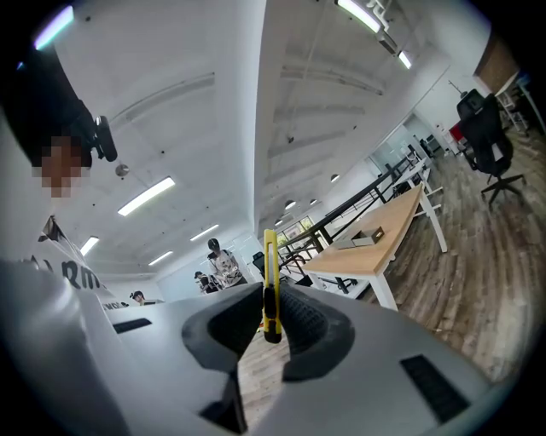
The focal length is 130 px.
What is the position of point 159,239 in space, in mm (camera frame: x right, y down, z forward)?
(-4853, 848, 4417)

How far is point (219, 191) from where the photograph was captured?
4293mm

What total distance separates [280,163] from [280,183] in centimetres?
140.1

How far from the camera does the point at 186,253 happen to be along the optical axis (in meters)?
5.33

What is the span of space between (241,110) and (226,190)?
11.609 feet

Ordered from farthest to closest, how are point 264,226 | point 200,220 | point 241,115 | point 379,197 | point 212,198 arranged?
point 264,226
point 200,220
point 212,198
point 379,197
point 241,115

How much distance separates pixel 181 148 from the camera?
2.14 metres

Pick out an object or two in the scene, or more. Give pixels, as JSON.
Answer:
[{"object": "utility knife", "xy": [269, 282]}]

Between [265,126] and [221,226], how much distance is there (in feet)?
18.11

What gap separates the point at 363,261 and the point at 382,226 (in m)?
0.42

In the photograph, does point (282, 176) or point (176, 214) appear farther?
point (282, 176)

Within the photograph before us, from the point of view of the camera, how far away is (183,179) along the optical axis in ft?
9.54

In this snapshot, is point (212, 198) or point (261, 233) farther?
point (261, 233)

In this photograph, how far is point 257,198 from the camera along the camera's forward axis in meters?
2.87

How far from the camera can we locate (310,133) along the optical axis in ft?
12.61

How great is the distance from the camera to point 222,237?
5854 mm

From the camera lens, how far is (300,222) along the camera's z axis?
8.44 m

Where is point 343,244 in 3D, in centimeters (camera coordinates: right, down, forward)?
(51.1, 18.2, 86.5)
